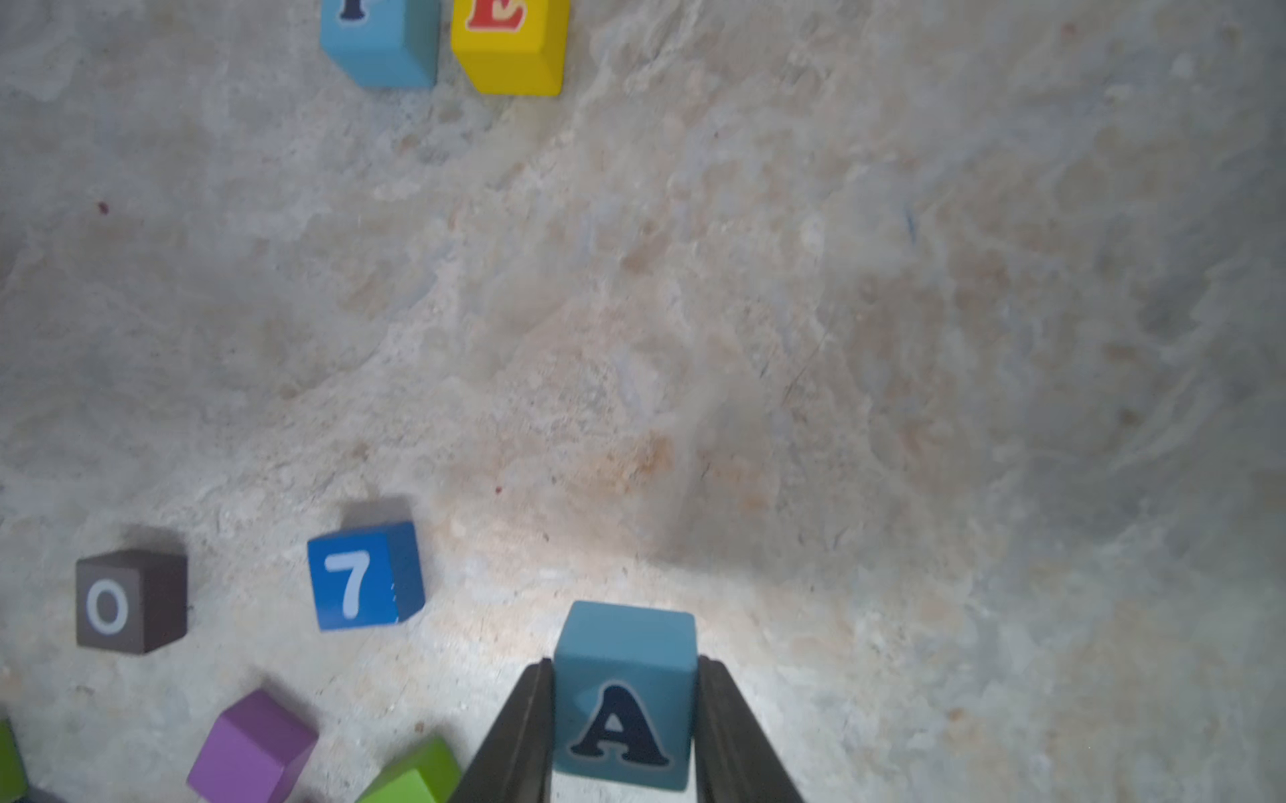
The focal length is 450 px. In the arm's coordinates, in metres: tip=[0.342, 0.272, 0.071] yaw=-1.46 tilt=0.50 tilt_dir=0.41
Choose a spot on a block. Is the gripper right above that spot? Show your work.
Block: pixel (627, 701)
Where the gripper would land: (628, 679)
Error right in the image ≈ 0.002 m
Error up in the image ≈ 0.002 m
Image right, in the arm's axes = (cos(yaw), sin(yaw)) = (cos(-1.46), sin(-1.46)) = (0.111, -0.994)
Image up, in the arm's axes = (-sin(yaw), cos(yaw)) = (0.994, 0.111)
Move = error right × image right + error up × image up = 0.002 × (0.111, -0.994) + 0.002 × (0.994, 0.111) = (0.002, -0.002) m
Target = tip + move = (0.342, 0.272) + (0.002, -0.002) = (0.344, 0.270) m
Length of the move = √(0.002² + (-0.002)²) = 0.003 m
Lined up (within 0.02 m)? 0.003 < 0.02, so yes
